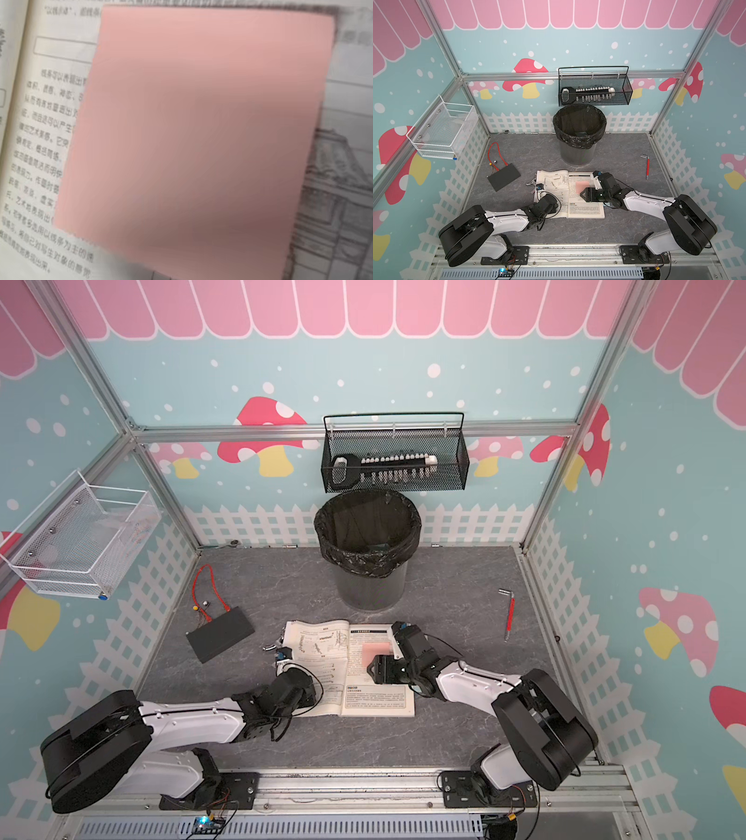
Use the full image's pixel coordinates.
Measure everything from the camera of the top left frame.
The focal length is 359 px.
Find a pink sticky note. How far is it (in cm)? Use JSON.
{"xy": [197, 152], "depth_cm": 11.1}
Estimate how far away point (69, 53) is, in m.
0.141
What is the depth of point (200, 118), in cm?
11.1
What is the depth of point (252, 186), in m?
0.104
